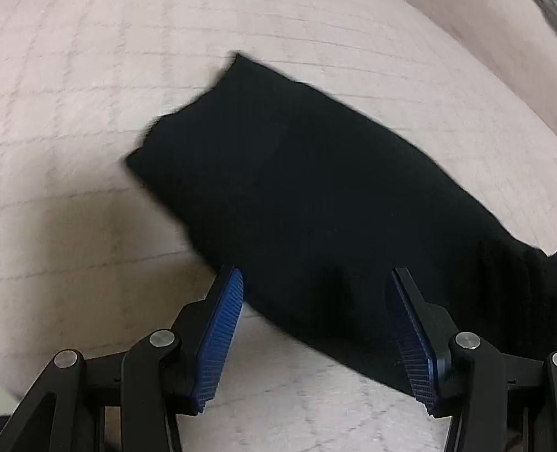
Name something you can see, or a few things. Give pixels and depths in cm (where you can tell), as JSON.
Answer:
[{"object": "pink quilted bed", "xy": [58, 187], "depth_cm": 14.1}, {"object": "black pants", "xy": [317, 198]}]

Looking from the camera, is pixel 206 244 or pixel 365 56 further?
pixel 365 56

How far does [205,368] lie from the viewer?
0.08 metres

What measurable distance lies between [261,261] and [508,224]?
257 millimetres

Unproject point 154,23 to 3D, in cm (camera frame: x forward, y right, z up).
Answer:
(21.3, -9.9, 15.1)

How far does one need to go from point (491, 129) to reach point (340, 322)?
0.34 metres

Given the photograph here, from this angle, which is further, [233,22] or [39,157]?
[233,22]

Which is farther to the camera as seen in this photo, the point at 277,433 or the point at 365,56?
the point at 365,56

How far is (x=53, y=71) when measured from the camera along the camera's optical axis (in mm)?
161

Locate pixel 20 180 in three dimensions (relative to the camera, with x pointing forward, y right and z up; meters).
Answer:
(0.134, -0.132, 0.019)

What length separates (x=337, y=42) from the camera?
0.961 ft

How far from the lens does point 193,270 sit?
0.15m

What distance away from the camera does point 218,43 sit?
22.8 centimetres

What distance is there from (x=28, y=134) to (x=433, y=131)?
321 millimetres

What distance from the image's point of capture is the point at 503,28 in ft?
1.45

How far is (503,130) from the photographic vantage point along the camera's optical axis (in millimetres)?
359

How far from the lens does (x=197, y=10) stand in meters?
0.24

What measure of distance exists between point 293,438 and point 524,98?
2.279ft
